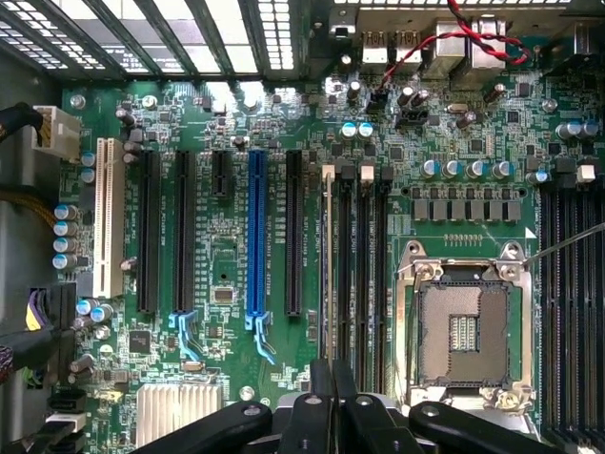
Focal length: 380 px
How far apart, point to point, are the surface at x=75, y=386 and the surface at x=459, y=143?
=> 259 mm
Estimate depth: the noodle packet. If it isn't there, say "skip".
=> skip
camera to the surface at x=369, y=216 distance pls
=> 211 mm
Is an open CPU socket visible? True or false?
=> true
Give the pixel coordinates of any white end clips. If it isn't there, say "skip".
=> x=328, y=171
